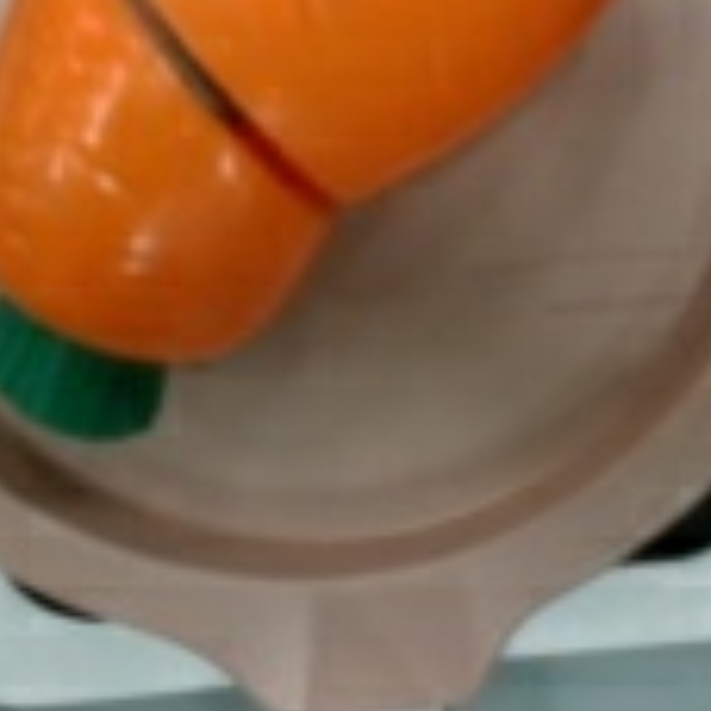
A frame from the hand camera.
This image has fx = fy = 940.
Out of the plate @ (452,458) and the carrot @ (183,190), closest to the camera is the carrot.
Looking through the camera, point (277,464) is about 12.5 cm away.
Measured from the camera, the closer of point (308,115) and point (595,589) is point (308,115).
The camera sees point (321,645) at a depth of 12.2 cm.
